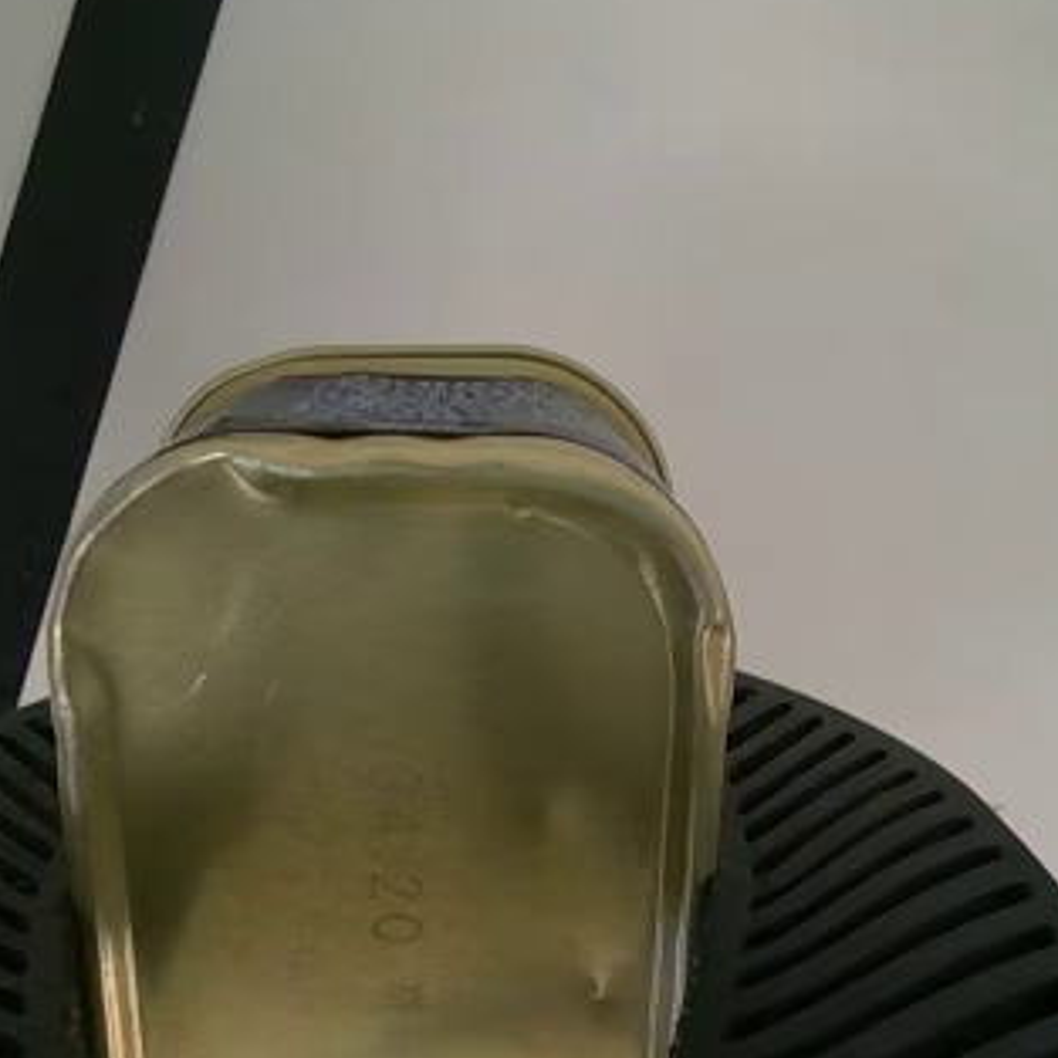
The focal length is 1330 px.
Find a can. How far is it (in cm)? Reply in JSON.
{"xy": [387, 948], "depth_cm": 9.7}
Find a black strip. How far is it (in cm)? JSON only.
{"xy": [35, 403], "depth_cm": 24.3}
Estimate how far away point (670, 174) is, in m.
0.275
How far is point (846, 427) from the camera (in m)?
0.287
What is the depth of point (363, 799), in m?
0.094
